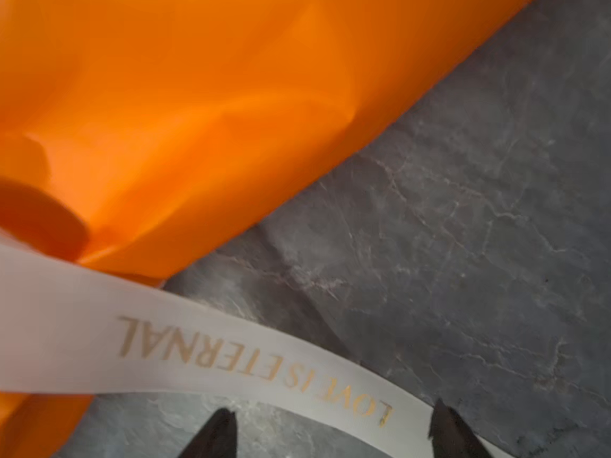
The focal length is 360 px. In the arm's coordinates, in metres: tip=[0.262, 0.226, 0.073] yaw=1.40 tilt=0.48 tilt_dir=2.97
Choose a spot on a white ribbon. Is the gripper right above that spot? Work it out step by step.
White ribbon: at (7, 319)
Where the gripper would land: (329, 365)
Gap right in the image ≈ -0.066 m
Gap up in the image ≈ 0.032 m
Image right, in the arm's axes = (cos(yaw), sin(yaw)) = (cos(1.40), sin(1.40)) = (0.170, 0.985)
Image up, in the arm's axes = (-sin(yaw), cos(yaw)) = (-0.985, 0.170)
Move = gap right × image right + gap up × image up = -0.066 × (0.170, 0.985) + 0.032 × (-0.985, 0.170) = (-0.043, -0.060) m
New position = tip + move = (0.262, 0.226) + (-0.043, -0.060) = (0.219, 0.166) m
Distance to move = √((-0.043)² + (-0.060)²) = 0.074 m
Lined up (within 0.02 m)? 0.074 ≥ 0.02, so no
